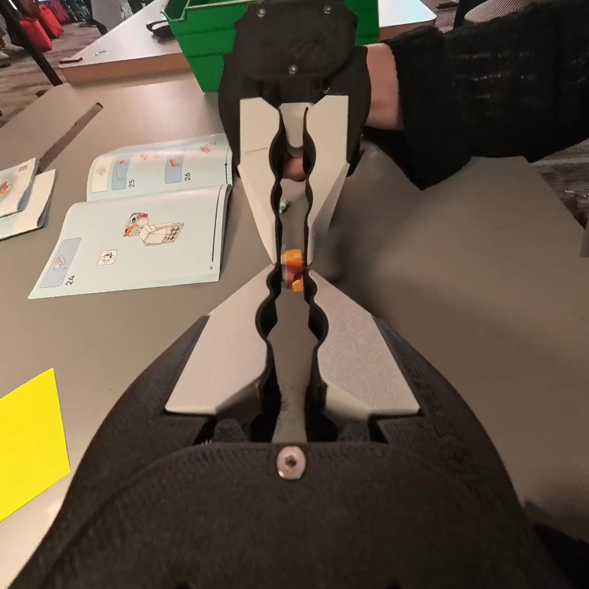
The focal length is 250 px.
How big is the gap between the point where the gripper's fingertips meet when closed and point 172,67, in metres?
0.612

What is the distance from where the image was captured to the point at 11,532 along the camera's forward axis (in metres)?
0.132

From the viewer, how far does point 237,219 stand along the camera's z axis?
0.809 feet

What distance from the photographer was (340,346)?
8.3cm

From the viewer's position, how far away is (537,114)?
23.0cm

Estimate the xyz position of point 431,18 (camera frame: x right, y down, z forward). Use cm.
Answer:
(24.7, -49.7, 44.4)

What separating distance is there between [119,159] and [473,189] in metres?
0.392

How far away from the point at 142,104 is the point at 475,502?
1.980ft

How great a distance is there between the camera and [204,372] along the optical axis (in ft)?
0.240

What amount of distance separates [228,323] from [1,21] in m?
6.534

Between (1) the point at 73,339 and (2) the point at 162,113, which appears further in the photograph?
(2) the point at 162,113

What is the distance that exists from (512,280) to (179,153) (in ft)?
1.166

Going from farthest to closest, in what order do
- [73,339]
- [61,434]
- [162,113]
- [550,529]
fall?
[162,113], [73,339], [61,434], [550,529]

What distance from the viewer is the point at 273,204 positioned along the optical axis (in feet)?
0.493

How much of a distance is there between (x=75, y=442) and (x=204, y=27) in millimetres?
493

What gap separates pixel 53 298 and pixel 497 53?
0.440 meters

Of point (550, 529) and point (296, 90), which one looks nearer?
point (550, 529)

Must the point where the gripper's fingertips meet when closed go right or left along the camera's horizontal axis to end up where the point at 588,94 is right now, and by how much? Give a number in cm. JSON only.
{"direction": "right", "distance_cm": 25.9}

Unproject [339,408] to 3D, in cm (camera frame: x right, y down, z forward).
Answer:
(1.3, 3.2, 6.9)

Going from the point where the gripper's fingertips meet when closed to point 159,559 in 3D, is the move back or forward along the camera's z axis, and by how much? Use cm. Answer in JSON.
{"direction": "back", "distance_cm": 11.3}

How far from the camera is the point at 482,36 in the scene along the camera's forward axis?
8.37 inches

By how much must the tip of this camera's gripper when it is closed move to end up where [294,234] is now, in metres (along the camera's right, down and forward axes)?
(0.000, -0.040, 0.075)

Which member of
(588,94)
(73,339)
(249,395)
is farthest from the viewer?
(588,94)

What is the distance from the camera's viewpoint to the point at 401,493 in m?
0.046

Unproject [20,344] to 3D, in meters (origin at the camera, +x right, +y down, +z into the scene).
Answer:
(-0.215, 0.039, 0.194)

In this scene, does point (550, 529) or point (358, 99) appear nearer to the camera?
point (550, 529)

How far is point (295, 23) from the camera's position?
0.148 m
